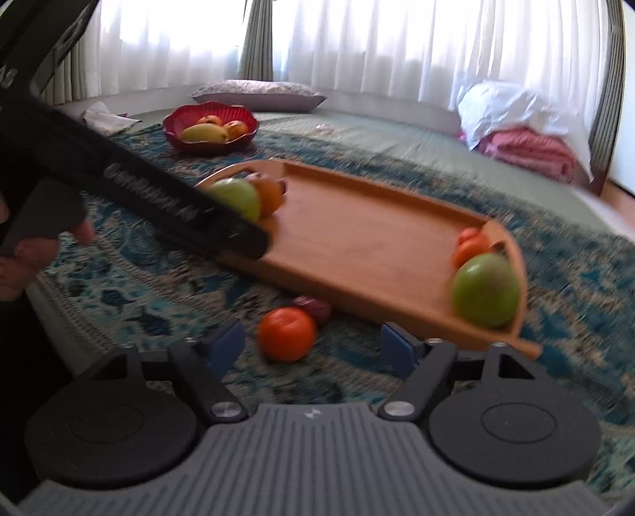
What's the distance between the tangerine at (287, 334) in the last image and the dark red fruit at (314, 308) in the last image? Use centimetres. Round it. 4 centimeters
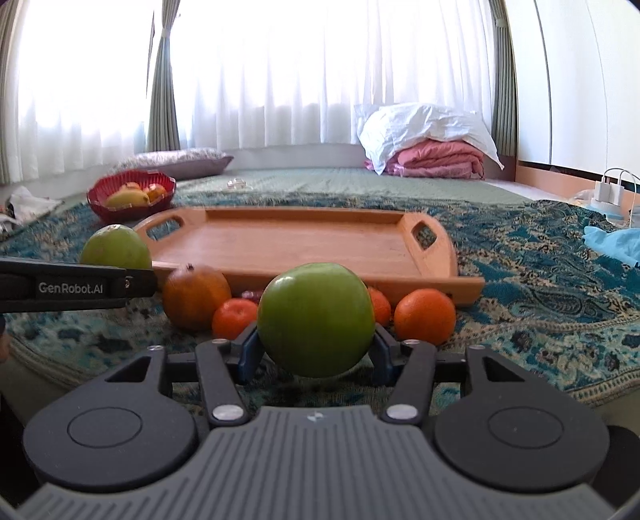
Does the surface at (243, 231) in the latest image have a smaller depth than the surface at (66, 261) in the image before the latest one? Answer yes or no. no
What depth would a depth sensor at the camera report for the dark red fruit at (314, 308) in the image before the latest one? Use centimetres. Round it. 20 centimeters
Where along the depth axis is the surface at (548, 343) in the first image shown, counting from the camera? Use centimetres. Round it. 20 centimeters
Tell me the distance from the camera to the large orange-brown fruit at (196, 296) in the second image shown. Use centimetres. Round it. 19 centimeters
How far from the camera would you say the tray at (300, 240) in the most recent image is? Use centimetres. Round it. 37 centimeters
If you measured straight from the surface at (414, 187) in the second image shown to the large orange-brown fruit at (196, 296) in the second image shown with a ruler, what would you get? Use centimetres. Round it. 99 centimeters
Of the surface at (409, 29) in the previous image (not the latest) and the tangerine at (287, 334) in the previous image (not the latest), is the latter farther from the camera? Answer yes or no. no
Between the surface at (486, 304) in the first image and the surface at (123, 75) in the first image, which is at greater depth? the surface at (123, 75) in the first image
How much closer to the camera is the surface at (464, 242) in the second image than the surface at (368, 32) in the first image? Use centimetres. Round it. 100 centimeters
